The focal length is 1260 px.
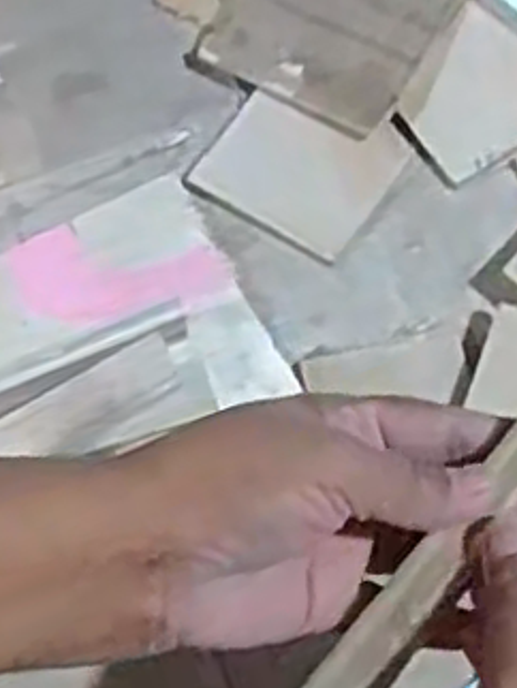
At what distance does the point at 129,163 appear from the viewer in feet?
2.063

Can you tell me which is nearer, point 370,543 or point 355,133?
point 370,543

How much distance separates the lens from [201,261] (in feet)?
1.964

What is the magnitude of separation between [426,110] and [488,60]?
0.129ft

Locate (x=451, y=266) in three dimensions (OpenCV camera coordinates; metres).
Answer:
(0.091, -0.037, 0.597)

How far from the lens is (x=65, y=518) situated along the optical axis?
13.84 inches

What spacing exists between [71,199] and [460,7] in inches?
8.42

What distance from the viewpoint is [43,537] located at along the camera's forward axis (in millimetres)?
349

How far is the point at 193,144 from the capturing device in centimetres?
63.0

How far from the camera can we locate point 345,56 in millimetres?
622

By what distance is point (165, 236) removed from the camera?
605 mm

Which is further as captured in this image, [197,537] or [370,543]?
[370,543]

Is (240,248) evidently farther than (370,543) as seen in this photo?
Yes

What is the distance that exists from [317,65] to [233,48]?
4.3cm

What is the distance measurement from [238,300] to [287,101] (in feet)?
0.347

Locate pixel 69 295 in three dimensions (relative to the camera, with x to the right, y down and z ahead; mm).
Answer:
(-88, -22, 589)

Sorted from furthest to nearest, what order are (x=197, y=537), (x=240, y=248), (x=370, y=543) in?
(x=240, y=248)
(x=370, y=543)
(x=197, y=537)

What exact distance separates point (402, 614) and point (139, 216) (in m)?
0.290

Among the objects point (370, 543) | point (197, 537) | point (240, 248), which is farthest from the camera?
point (240, 248)

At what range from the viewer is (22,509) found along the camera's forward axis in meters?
0.351

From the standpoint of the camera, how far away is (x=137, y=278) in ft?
1.936

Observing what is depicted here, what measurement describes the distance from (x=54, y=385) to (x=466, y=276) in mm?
198

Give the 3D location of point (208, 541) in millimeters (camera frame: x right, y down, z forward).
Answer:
(-14, 56, 354)
